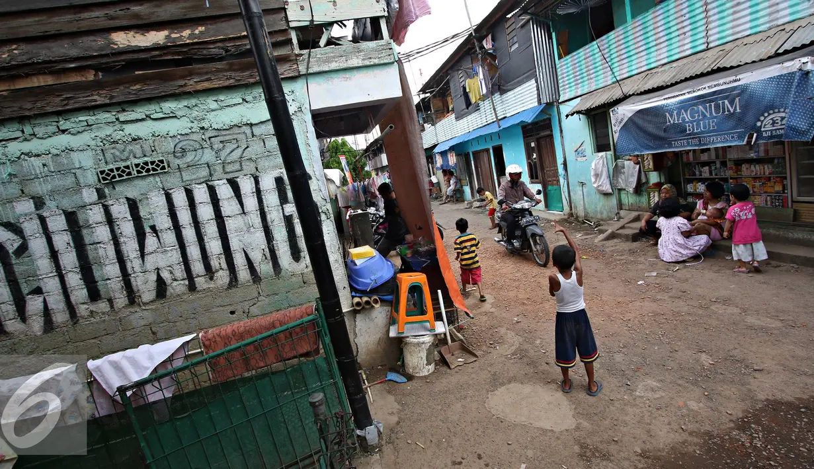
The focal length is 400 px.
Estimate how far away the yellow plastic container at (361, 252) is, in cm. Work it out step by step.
Opposite edges: (349, 255), (374, 250)
True size ≈ 32.1 cm
Size in the image = √((374 − 349)² + (255 − 250)²) = 25 px
Distance from the camera = focal length × true size ÷ size in the image = 400 × 32.1 ÷ 25 = 513.6 cm
